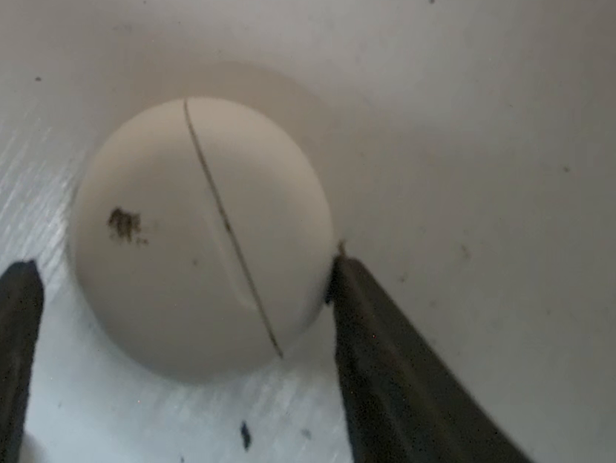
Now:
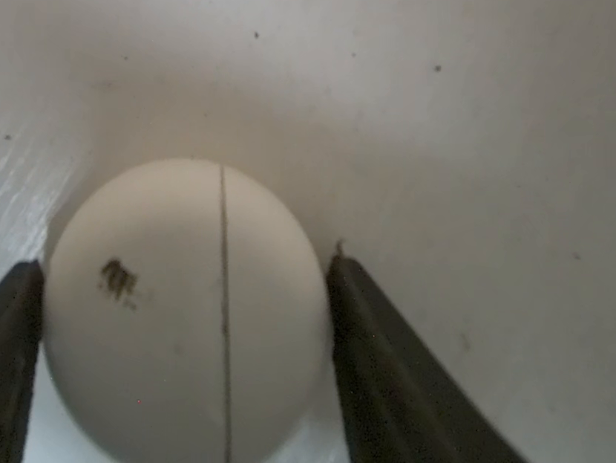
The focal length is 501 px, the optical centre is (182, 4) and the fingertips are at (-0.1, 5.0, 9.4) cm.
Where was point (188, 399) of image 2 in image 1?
[208, 299]
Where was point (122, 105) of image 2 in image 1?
[142, 48]
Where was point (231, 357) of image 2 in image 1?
[241, 250]
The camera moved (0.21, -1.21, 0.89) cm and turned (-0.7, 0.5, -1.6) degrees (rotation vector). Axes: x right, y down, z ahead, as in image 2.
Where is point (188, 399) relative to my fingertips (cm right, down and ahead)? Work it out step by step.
Match in image 1: (208, 299)
Lens distortion: small
Corrected for the turn = (208, 299) rotated by (0.7, -0.5, 1.6) degrees = (195, 291)
Disparity in y = 291 - 399 = -108 px
Pixels from centre = 291 - 4 = 287 px
Depth = (focal length * move down - pixels from centre * move ahead) / disparity = (501 * (-1.21) - 287 * 0.89) / (-108) = (-606.21 - 255.43) / (-108) = -861.64 / (-108) = 8.0 cm
Right of the camera ≈ 0.1 cm
Down from the camera ≈ 5.9 cm
Offset = (right, down, depth) - fingertips = (0.1, 5.9, 8.0) - (-0.1, 5.0, 9.4) = (0.2, 0.9, -1.4) cm
Between the fingers? yes
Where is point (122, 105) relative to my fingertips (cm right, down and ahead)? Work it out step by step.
Match in image 1: (142, 48)
Lens distortion: small
Corrected for the turn = (142, 48) rotated by (0.7, -0.5, 1.6) degrees = (137, 41)
Disparity in y = 41 - 105 = -64 px
Pixels from centre = 41 - 4 = 37 px
Depth = (focal length * move down - pixels from centre * move ahead) / disparity = (501 * (-1.21) - 37 * 0.89) / (-64) = (-606.21 - 32.93) / (-64) = -639.14 / (-64) = 10.0 cm
Right of the camera = (x - centre x) * depth / focal length = (122 - 182) * 10.0 / 501 = -1.2 cm
Down from the camera = (y - centre y) * depth / focal length = (105 - 4) * 10.0 / 501 = 2.0 cm
Offset = (right, down, depth) - fingertips = (-1.2, 2.0, 10.0) - (-0.1, 5.0, 9.4) = (-1.1, -3.0, 0.6) cm
Between the fingers? no
